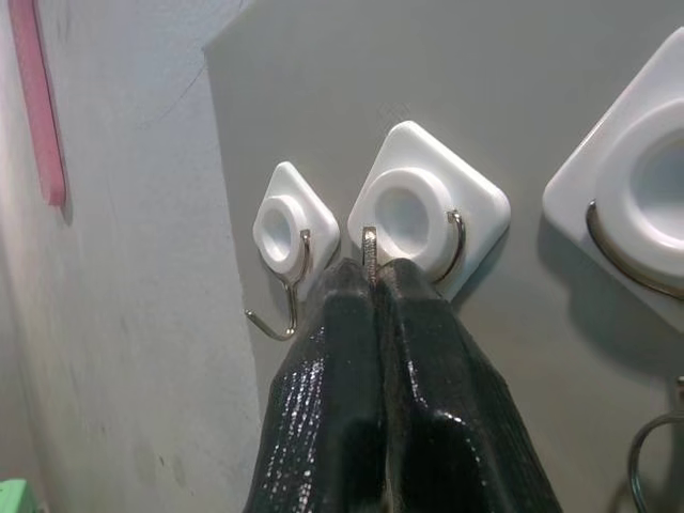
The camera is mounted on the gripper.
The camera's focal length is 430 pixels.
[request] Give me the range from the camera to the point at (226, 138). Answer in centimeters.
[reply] 20.4
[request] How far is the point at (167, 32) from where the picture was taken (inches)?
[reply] 9.1
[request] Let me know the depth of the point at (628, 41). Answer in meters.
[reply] 0.082
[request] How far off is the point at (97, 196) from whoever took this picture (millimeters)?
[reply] 393
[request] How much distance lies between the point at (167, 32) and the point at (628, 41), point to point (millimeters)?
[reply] 224
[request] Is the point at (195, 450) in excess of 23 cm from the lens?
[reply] Yes.
